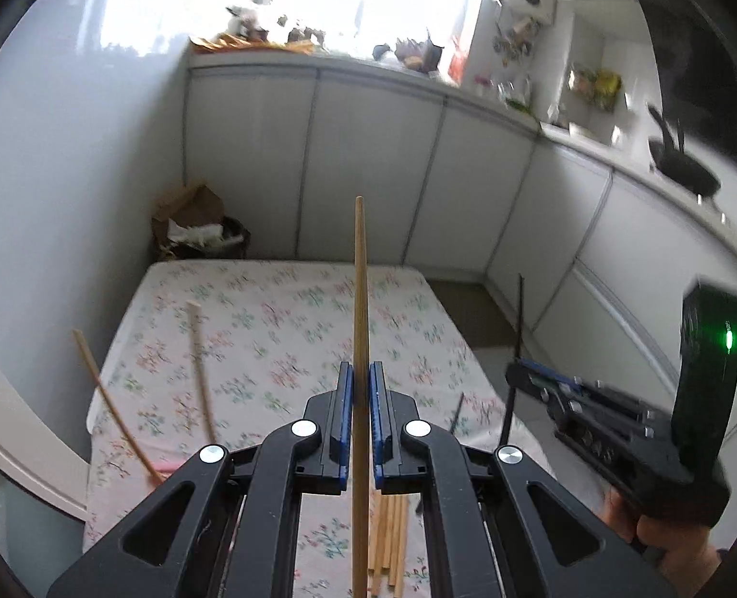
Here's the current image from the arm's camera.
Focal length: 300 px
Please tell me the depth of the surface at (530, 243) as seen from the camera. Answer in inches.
38.2
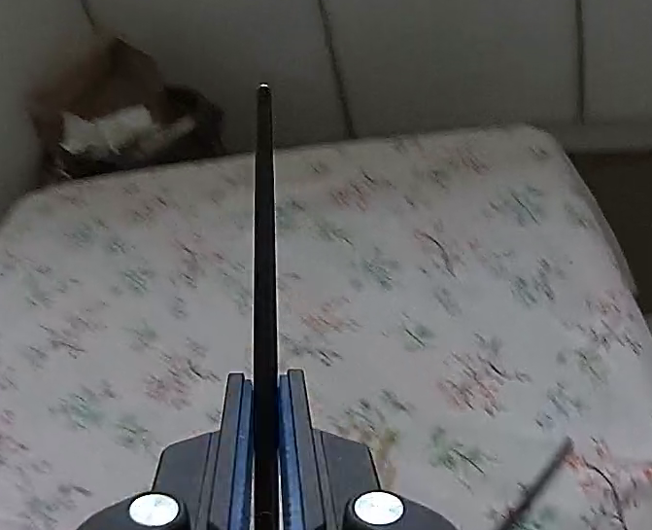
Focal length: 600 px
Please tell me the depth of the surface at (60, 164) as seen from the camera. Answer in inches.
31.2
